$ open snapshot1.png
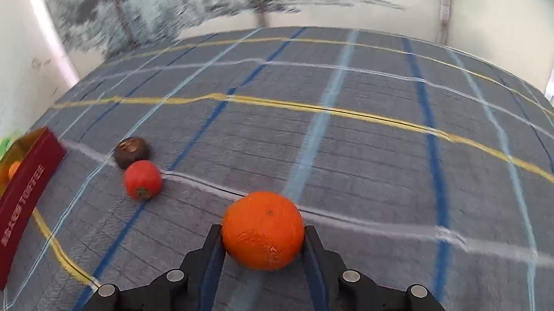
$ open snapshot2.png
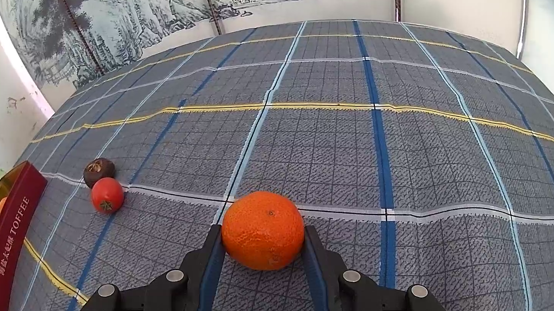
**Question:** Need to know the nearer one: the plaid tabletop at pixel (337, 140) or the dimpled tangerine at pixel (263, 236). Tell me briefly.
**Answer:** the dimpled tangerine

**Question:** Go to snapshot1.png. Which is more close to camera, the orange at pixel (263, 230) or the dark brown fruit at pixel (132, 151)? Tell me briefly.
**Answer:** I'd say the orange.

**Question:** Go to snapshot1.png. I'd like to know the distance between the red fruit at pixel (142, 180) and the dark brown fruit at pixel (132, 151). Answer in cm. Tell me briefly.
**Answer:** It's about 5.2 cm.

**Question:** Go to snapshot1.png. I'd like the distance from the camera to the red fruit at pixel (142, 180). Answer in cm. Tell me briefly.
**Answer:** The camera is 15.7 cm from the red fruit at pixel (142, 180).

